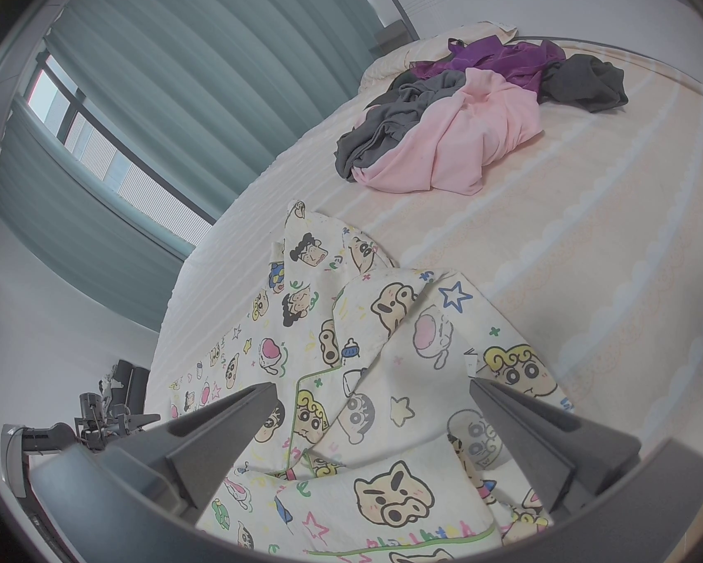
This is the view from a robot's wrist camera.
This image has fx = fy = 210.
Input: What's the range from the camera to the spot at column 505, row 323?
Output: It's 127 mm away.
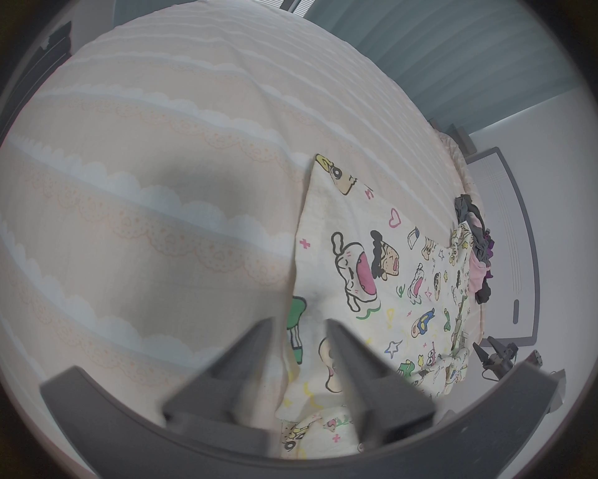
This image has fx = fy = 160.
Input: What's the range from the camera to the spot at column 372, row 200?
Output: It's 146 mm away.
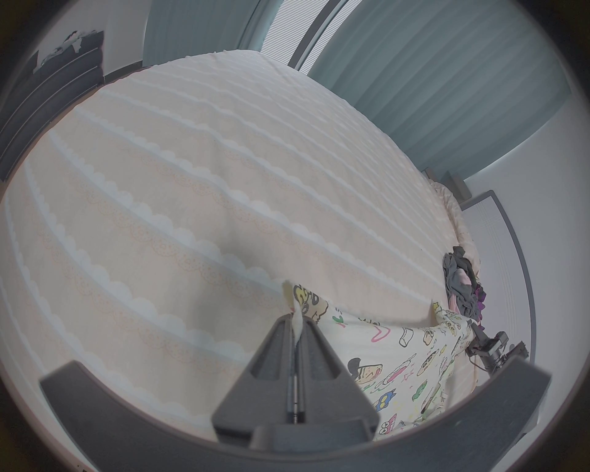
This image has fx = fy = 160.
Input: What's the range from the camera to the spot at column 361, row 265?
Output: It's 243 mm away.
